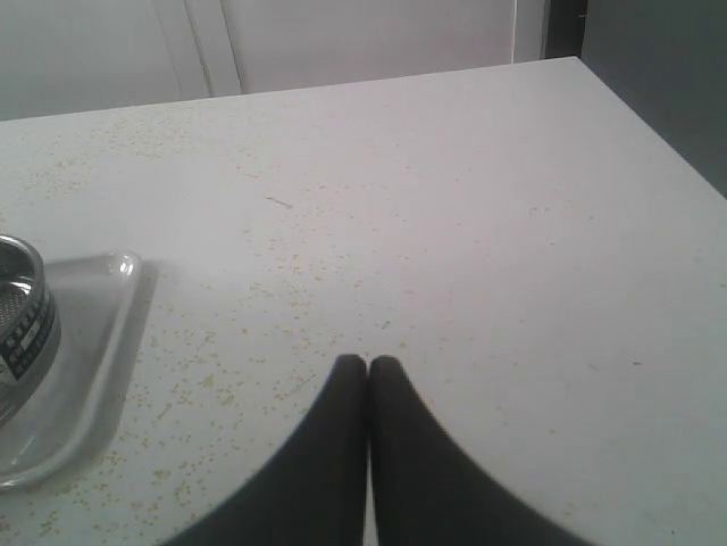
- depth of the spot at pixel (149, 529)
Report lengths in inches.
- 10.8 inches.
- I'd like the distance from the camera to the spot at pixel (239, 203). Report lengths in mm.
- 497 millimeters.
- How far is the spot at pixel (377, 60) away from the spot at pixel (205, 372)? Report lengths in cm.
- 74.8 centimeters.
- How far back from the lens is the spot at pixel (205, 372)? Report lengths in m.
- 0.348 meters.
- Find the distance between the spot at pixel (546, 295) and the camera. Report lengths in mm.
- 371 millimeters.
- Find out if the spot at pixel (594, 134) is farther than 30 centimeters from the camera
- Yes.
